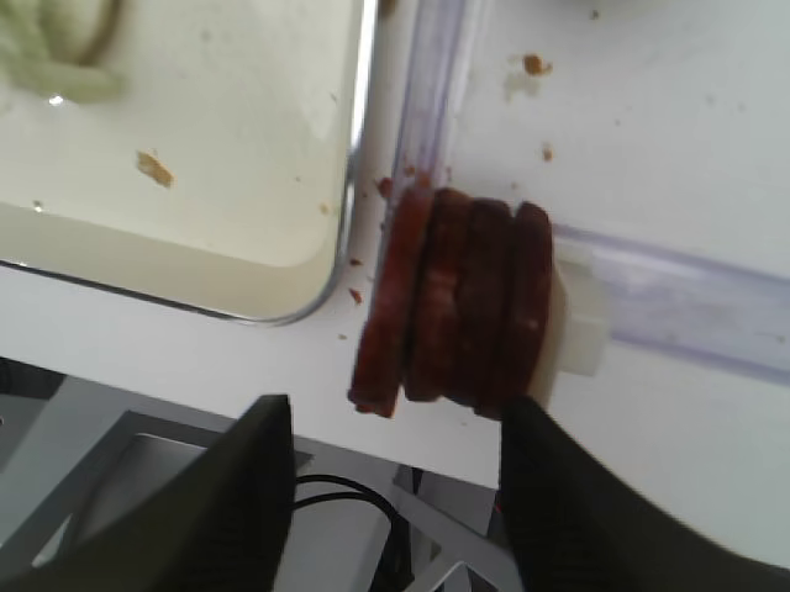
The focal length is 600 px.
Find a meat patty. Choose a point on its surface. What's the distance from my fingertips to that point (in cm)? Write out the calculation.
Where the fingertips would meet: pixel (397, 443), depth ≈ 11.9 cm
Meat patty: pixel (435, 317), depth ≈ 14.6 cm
Forward = object depth − fingertip depth = 14.6 − 11.9 = 2.7 cm
Right of the fingertips ≈ 0.9 cm
Down from the fingertips ≈ -2.3 cm
Total distance = √(forward² + right² + down²) = √(2.7² + 0.9² + (-2.3)²) = 3.7 cm
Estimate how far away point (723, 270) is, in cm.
18.7
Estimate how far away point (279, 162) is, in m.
0.195
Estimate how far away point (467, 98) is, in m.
0.180
